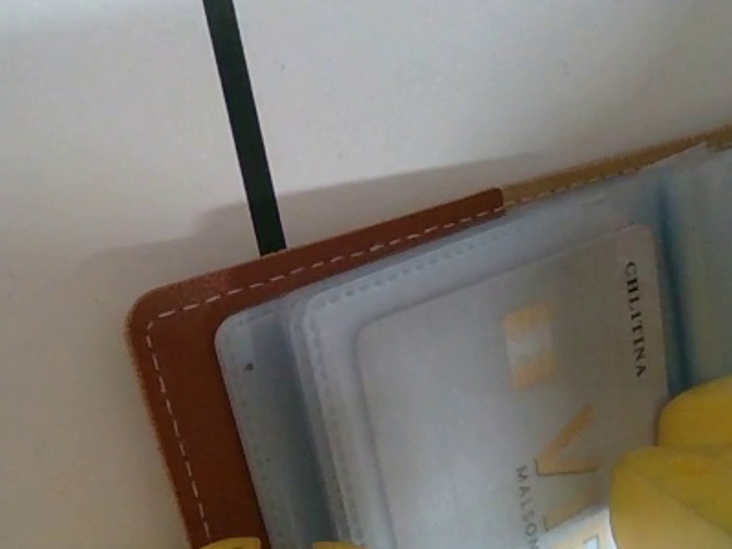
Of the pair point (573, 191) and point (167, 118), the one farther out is point (573, 191).
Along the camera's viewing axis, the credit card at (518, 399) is 0.102 meters out.
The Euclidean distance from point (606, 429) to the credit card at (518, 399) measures 0.017 meters.
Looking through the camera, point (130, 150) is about 0.091 meters away.
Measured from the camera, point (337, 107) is 0.102 meters away.
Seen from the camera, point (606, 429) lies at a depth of 0.110 meters.
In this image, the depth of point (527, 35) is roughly 0.112 meters.
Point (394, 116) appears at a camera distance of 0.105 meters.
